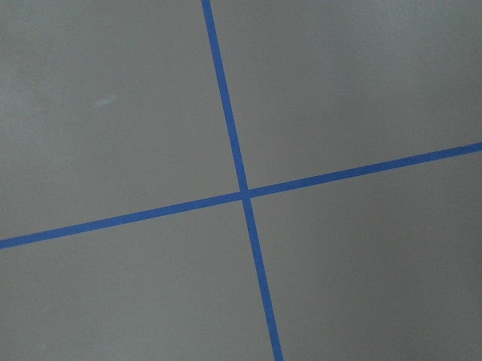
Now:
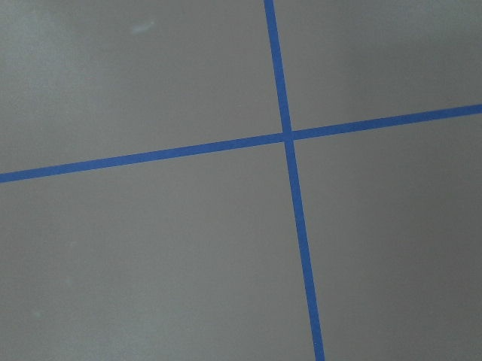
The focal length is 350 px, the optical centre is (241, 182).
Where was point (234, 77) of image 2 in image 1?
[192, 142]
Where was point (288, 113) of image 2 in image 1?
[243, 174]
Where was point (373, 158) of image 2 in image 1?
[323, 210]
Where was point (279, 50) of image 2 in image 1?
[232, 116]
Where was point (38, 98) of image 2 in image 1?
[7, 171]
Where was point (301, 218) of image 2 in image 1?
[262, 270]
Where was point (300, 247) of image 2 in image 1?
[263, 298]
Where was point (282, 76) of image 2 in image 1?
[236, 140]
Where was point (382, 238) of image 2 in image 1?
[338, 284]
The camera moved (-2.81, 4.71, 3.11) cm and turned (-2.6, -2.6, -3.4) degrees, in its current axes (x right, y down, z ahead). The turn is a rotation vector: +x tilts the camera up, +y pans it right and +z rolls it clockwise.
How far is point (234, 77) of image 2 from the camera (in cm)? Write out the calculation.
Same point in image 1: (192, 142)
Lens distortion: small
Corrected for the turn = (192, 142) rotated by (2.6, 2.6, 3.4) degrees = (211, 124)
Parallax in y = 124 - 77 = 47 px
Pixels from centre = 124 - 182 = -58 px
Depth = (focal length · move down - pixels from centre · move ahead) / parallax = (350 · 4.71 - (-58) · 3.11) / 47 = (1648.5 - (-180.38)) / 47 = 1828.88 / 47 = 38.9 cm
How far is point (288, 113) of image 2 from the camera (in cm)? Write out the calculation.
Same point in image 1: (243, 174)
Lens distortion: small
Corrected for the turn = (243, 174) rotated by (2.6, 2.6, 3.4) degrees = (260, 159)
Parallax in y = 159 - 113 = 46 px
Pixels from centre = 159 - 182 = -23 px
Depth = (focal length · move down - pixels from centre · move ahead) / parallax = (350 · 4.71 - (-23) · 3.11) / 46 = (1648.5 - (-71.53)) / 46 = 1720.03 / 46 = 37.4 cm
